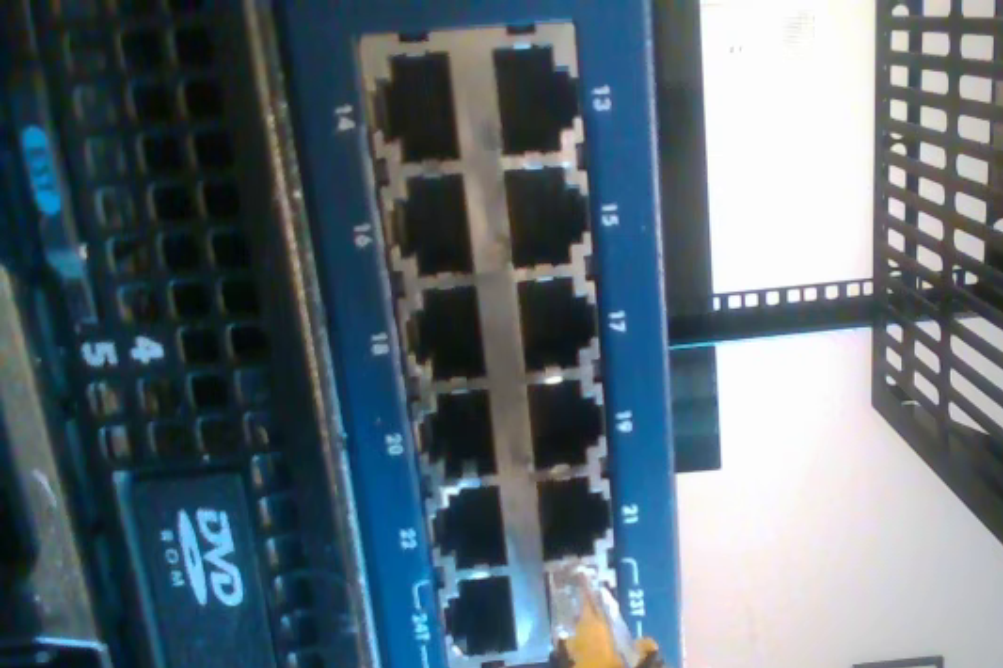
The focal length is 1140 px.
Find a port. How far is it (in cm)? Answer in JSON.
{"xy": [557, 320], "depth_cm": 15.3}
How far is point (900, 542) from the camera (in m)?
3.245
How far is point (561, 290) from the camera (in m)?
0.152
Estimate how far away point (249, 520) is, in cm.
14.7
